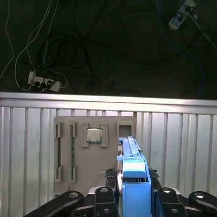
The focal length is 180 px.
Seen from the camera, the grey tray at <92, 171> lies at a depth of 0.5m.
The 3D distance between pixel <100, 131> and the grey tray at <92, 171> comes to 0.1m.
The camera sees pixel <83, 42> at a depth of 1.3m.
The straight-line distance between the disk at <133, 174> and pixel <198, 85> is 1.3m.
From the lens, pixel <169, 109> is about 0.4m away.
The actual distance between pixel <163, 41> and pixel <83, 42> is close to 0.6m.
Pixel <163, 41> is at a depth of 1.2m.
